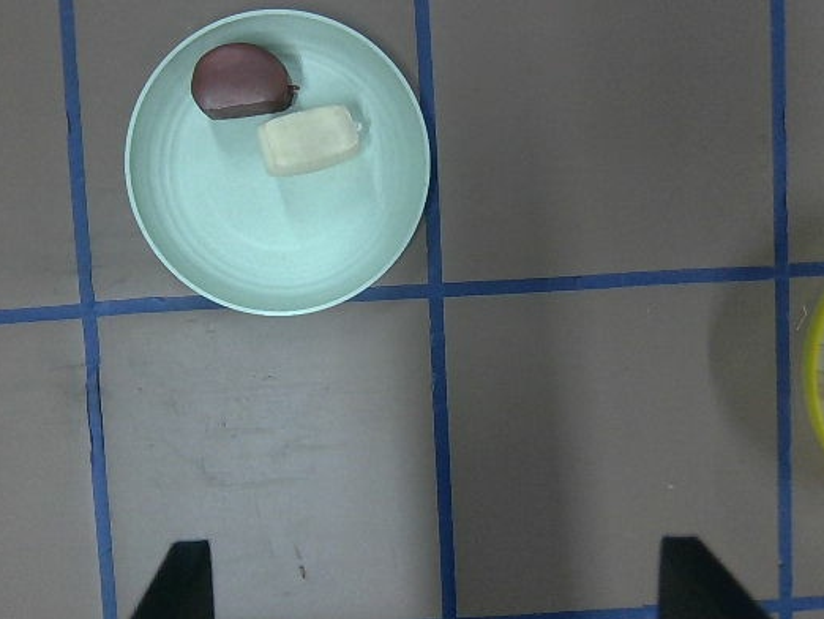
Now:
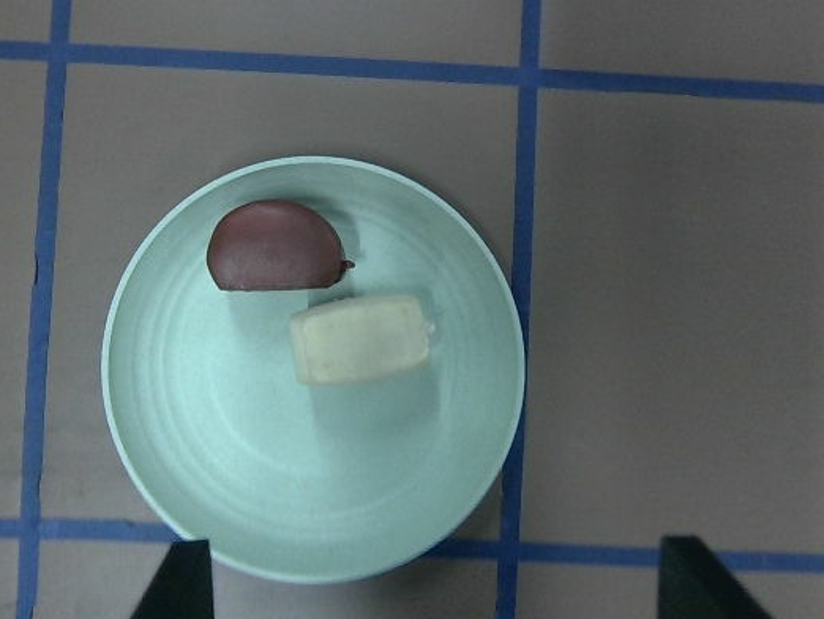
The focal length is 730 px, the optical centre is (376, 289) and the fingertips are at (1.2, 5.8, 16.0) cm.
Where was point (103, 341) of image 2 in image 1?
[124, 167]
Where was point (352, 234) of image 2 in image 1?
[297, 66]
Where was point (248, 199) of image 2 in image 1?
[215, 45]
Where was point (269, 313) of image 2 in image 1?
[243, 135]
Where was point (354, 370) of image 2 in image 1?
[305, 157]
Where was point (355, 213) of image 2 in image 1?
[298, 53]
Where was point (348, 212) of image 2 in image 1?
[292, 52]
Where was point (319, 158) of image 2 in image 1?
[263, 9]
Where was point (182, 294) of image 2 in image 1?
[178, 127]
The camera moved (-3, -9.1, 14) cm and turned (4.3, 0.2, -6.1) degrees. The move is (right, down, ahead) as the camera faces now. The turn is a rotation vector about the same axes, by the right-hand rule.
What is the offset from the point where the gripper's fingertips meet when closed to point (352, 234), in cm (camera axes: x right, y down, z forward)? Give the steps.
Same point in image 1: (297, 66)
Lens distortion: small
Corrected for the turn = (297, 66) rotated by (-4.3, -0.2, 6.1) degrees = (317, 117)
Disparity in y = 117 - 234 = -117 px
Pixels from centre = 117 - 289 = -172 px
Depth = (focal length * move down - pixels from centre * move ahead) / disparity = (730 * (-9.1) - (-172) * 14) / (-117) = (-6643 - (-2408)) / (-117) = -4235 / (-117) = 36.2 cm
Right of the camera = (x - centre x) * depth / focal length = (352 - 376) * 36.2 / 730 = -1.2 cm
Down from the camera = (y - centre y) * depth / focal length = (234 - 289) * 36.2 / 730 = -2.7 cm
Offset = (right, down, depth) - fingertips = (-1.2, -2.7, 36.2) - (1.2, 5.8, 16.0) = (-2.4, -8.5, 20.2) cm
Is that point where the fingertips would close? no
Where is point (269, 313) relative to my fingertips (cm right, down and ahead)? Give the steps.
Same point in image 1: (243, 135)
Lens distortion: small
Corrected for the turn = (243, 135) rotated by (-4.3, -0.2, 6.1) degrees = (256, 178)
Disparity in y = 178 - 313 = -135 px
Pixels from centre = 178 - 289 = -111 px
Depth = (focal length * move down - pixels from centre * move ahead) / disparity = (730 * (-9.1) - (-111) * 14) / (-135) = (-6643 - (-1554)) / (-135) = -5089 / (-135) = 37.7 cm
Right of the camera = (x - centre x) * depth / focal length = (269 - 376) * 37.7 / 730 = -5.5 cm
Down from the camera = (y - centre y) * depth / focal length = (313 - 289) * 37.7 / 730 = 1.2 cm
Offset = (right, down, depth) - fingertips = (-5.5, 1.2, 37.7) - (1.2, 5.8, 16.0) = (-6.7, -4.6, 21.7) cm
Is that point where the fingertips would close? no
